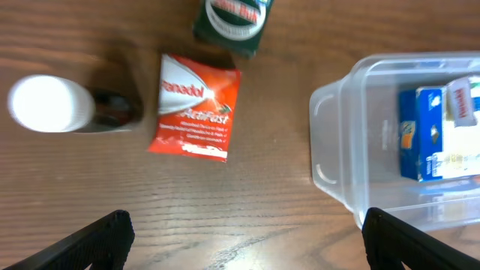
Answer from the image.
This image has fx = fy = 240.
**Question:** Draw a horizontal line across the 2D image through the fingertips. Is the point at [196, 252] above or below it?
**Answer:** below

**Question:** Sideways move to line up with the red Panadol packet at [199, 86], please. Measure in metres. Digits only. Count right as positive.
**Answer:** -0.036

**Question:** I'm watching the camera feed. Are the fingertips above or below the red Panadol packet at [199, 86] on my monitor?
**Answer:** below

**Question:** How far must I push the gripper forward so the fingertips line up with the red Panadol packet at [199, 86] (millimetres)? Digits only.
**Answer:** 135

